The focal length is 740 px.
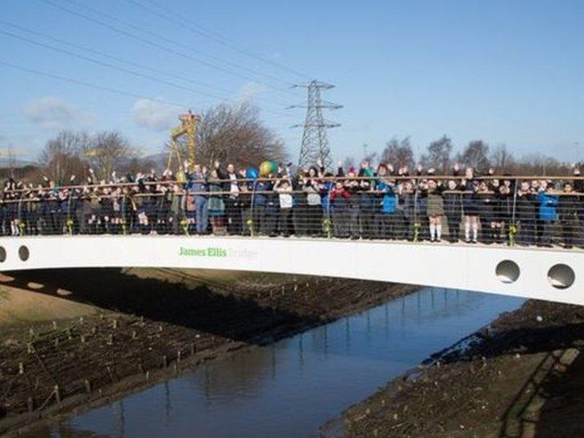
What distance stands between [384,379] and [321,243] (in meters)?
6.41

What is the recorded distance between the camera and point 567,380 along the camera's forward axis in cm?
1440

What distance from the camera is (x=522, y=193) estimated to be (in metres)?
13.6

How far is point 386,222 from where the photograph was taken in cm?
1507

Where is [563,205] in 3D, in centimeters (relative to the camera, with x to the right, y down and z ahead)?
(479, -24, 1309)

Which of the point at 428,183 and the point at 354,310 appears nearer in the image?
the point at 428,183

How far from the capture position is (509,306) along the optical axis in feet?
101

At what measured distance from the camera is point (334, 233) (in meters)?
15.5

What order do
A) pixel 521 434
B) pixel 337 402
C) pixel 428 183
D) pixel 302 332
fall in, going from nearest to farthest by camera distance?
pixel 521 434 → pixel 428 183 → pixel 337 402 → pixel 302 332

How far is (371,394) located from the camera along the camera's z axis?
18167 millimetres

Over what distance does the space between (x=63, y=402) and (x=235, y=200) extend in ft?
20.8

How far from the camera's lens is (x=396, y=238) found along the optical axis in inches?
588

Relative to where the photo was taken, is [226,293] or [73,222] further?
[226,293]

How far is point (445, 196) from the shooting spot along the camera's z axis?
575 inches

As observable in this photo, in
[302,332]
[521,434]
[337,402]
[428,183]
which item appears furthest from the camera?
[302,332]

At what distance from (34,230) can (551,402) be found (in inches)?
568

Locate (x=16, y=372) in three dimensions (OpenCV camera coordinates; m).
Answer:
(-6.80, 3.78, 18.23)

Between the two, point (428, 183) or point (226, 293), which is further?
point (226, 293)

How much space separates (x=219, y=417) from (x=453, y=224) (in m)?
7.20

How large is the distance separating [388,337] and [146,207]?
10605mm

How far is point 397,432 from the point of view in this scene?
13651 mm

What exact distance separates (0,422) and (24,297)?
752cm

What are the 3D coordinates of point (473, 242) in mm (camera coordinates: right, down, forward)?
(3335, 440, 13620)
